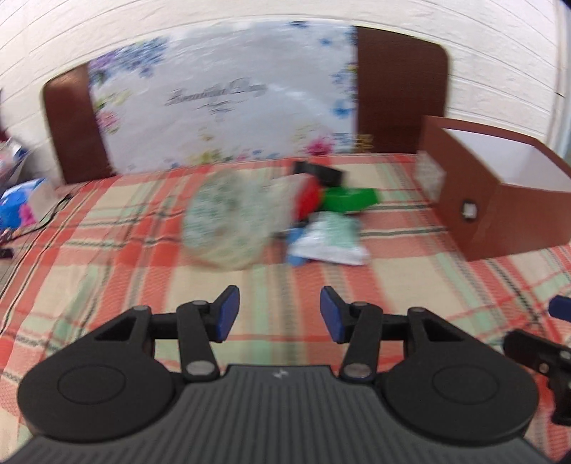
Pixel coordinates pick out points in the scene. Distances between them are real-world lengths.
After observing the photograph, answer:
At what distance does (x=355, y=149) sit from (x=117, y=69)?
17.36 inches

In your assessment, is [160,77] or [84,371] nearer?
[84,371]

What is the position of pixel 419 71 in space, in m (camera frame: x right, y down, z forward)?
(0.247, -0.276, 0.355)

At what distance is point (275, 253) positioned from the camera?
255 millimetres

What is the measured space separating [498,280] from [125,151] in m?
0.588

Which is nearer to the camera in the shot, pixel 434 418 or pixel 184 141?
pixel 434 418

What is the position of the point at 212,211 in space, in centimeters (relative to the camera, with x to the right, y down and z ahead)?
(-5.7, -1.7, 22.7)

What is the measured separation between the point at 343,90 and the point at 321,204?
233 mm

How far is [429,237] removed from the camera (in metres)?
0.263

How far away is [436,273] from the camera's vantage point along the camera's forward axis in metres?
0.222

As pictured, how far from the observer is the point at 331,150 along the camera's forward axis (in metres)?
0.444

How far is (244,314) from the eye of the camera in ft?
0.661

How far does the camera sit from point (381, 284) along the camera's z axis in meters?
0.219

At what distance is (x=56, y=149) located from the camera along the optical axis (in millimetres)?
399

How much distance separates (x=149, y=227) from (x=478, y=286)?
0.367 meters

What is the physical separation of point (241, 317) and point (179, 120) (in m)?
0.346

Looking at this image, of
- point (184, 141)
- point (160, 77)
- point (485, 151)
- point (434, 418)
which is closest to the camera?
point (434, 418)

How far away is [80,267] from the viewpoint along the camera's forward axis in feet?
0.797

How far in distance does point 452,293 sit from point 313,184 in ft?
0.584

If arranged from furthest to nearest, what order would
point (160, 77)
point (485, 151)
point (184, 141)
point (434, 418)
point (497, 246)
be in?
point (184, 141) > point (160, 77) > point (485, 151) > point (497, 246) > point (434, 418)

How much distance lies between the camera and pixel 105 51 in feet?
1.034

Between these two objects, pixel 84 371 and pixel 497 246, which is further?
pixel 497 246

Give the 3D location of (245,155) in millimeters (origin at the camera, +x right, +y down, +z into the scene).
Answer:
(-56, -128, 442)
